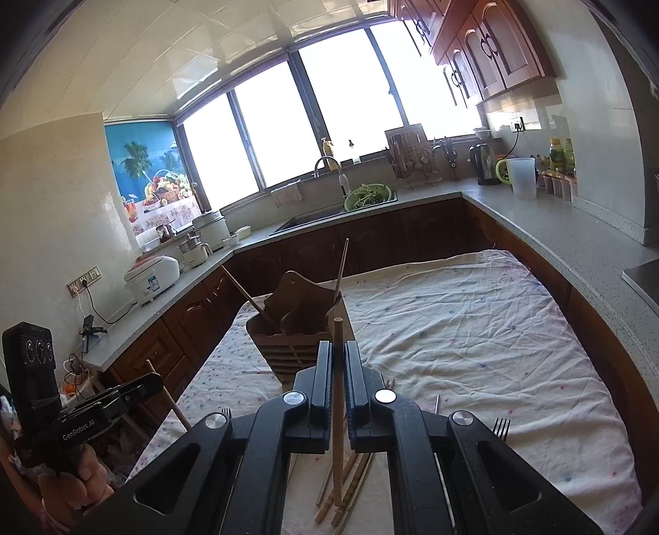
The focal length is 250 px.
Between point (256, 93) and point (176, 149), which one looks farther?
point (176, 149)

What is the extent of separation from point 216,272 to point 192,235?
0.532 meters

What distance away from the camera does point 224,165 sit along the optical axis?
6.694 feet

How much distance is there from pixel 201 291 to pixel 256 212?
97.8 centimetres

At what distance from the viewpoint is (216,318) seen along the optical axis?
133.5 cm

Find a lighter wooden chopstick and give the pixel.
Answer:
[338, 412]

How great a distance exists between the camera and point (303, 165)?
6.366 ft

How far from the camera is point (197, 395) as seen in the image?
450mm

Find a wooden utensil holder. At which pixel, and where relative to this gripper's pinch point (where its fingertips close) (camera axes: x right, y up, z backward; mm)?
[300, 329], offset (-53, -35, -249)

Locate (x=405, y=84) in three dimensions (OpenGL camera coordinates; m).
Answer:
(0.544, 1.520, -1.446)

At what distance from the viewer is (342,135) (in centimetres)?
174.1

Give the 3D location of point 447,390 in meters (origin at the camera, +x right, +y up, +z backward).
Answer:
(0.158, -0.152, -0.309)

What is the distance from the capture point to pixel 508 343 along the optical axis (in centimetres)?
32.8

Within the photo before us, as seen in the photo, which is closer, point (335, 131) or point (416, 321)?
point (416, 321)

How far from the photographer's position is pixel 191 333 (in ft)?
3.738

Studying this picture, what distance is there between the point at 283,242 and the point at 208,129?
157.7cm

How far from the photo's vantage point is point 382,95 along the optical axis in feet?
5.029

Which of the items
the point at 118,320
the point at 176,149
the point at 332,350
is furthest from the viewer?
the point at 176,149

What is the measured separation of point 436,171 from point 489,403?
1.525 meters
